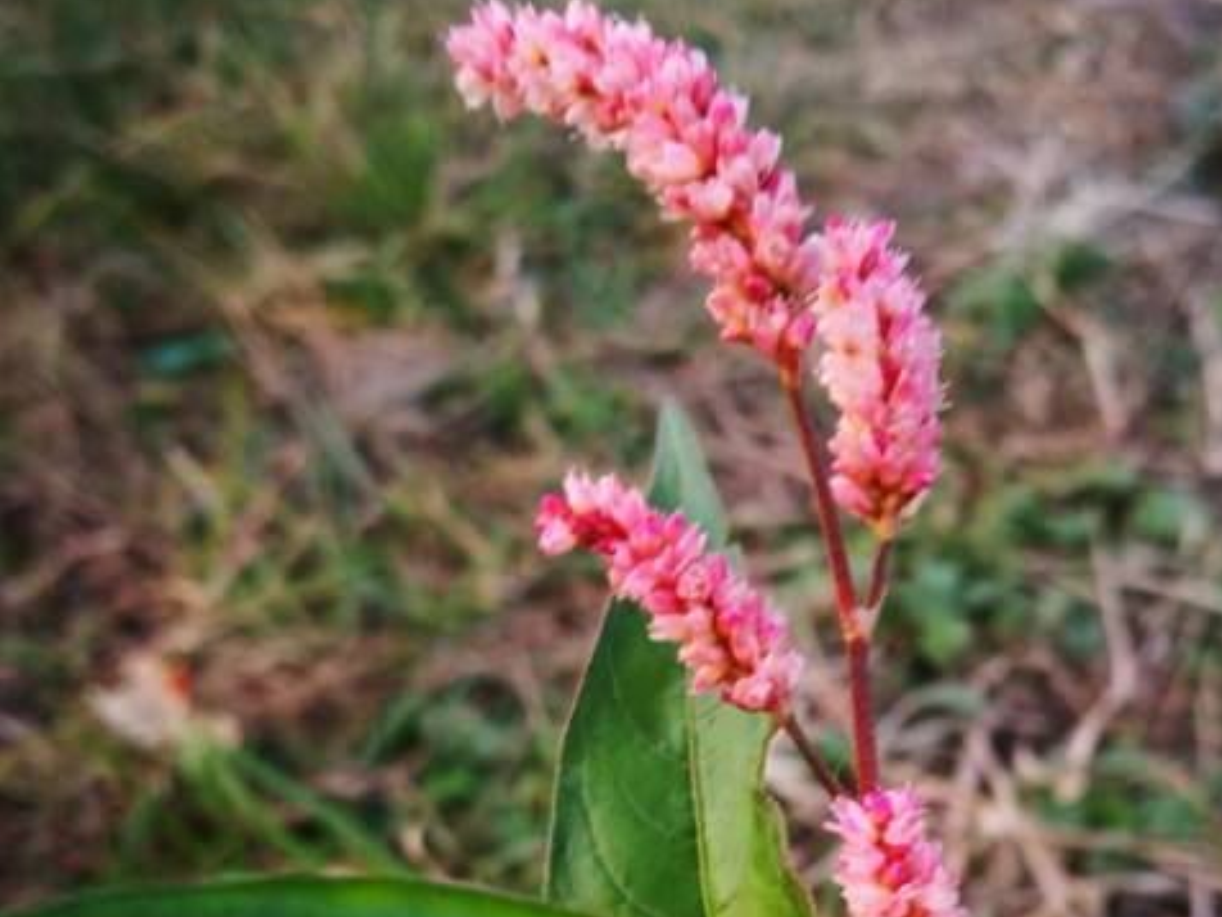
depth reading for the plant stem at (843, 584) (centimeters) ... 20
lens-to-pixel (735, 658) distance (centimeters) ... 20
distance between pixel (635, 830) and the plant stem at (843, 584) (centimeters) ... 3
